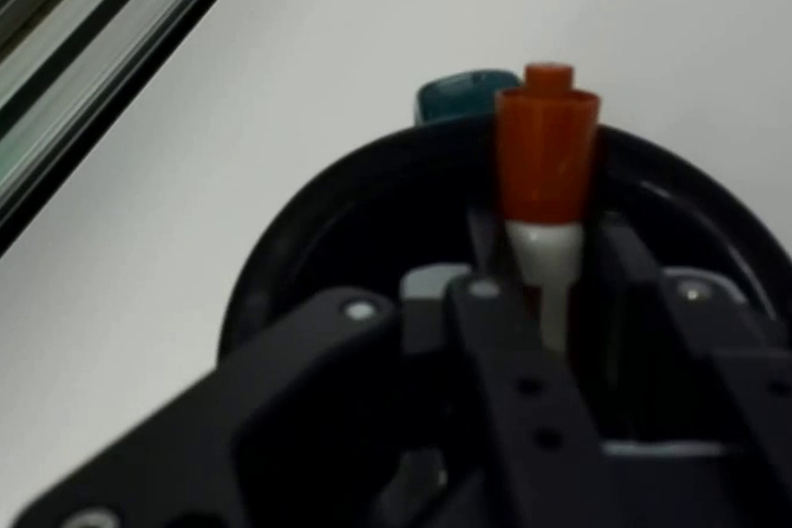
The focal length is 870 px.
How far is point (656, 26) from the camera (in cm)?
30.8
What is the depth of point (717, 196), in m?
0.15
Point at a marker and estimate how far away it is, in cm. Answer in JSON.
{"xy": [547, 112], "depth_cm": 15.0}
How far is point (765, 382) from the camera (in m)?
0.10
